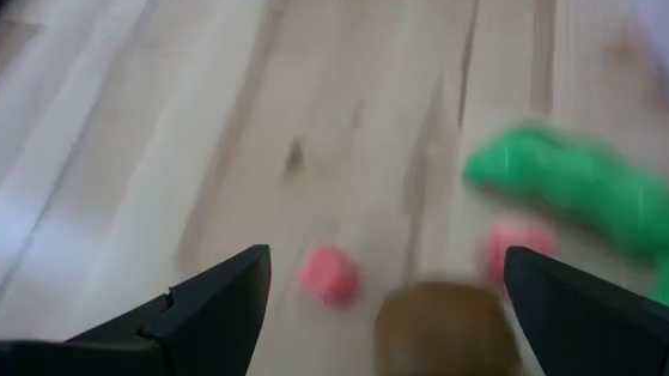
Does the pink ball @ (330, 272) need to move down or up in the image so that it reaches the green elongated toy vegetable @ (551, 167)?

Up.

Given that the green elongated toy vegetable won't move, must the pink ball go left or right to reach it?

Right.

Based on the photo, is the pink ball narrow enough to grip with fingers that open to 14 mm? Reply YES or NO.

NO.

